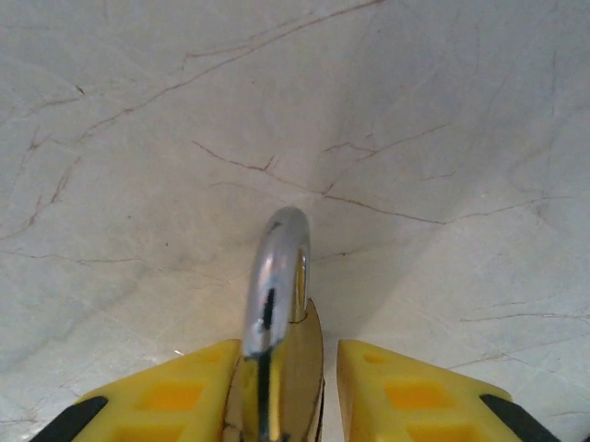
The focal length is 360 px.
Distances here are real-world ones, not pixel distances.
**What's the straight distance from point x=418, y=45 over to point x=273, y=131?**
about 3.3 cm

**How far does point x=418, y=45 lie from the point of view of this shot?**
about 7.1 cm

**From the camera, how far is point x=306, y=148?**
about 7.9 cm

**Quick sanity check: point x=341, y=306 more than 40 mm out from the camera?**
yes

